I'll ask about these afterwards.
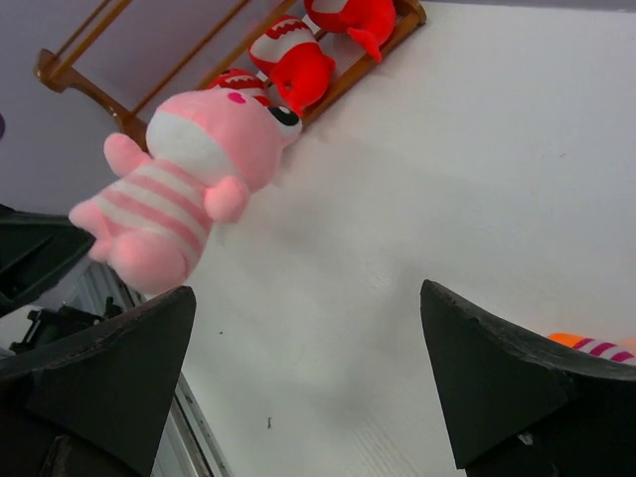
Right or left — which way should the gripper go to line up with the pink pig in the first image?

left

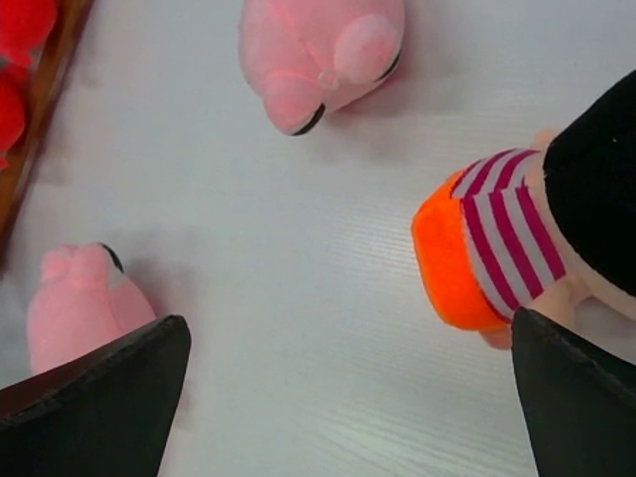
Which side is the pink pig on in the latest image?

left

